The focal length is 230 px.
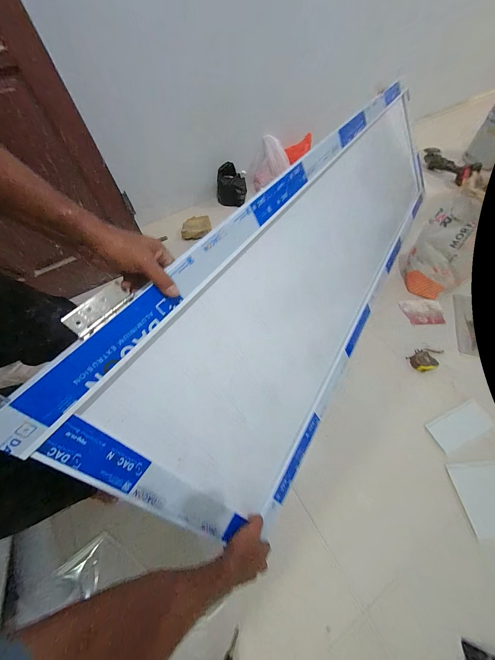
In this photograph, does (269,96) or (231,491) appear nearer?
(231,491)

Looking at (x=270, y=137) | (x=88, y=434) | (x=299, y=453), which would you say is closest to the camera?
(x=88, y=434)

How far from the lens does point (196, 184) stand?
1.355 m

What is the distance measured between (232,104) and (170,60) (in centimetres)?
34.7

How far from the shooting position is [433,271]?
942 millimetres

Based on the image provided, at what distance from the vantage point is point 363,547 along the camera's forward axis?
2.090 feet

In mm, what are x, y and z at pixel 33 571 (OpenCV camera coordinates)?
(-549, 619, 594)

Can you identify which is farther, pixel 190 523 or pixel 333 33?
pixel 333 33

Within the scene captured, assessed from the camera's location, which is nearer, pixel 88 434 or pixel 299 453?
pixel 88 434

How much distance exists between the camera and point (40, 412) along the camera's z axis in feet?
0.910

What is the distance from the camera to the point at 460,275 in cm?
88.1

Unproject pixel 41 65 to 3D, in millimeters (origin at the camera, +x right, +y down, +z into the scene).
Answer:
(-616, -792, 693)

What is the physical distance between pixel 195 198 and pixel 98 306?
4.372ft

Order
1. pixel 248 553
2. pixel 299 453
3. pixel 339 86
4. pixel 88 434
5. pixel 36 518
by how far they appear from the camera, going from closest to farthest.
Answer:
pixel 88 434, pixel 36 518, pixel 248 553, pixel 299 453, pixel 339 86

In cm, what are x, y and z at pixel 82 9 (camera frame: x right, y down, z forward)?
(-47.2, -91.6, 66.1)

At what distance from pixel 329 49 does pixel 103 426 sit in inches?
55.07

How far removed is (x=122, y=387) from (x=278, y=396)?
0.410 meters

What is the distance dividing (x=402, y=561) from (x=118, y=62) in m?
1.762

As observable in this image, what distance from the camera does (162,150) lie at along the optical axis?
3.770 feet

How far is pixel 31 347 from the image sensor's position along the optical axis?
439 millimetres

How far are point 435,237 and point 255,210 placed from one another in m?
0.797

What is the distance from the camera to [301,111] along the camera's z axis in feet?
3.835

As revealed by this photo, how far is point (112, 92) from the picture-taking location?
0.896 metres
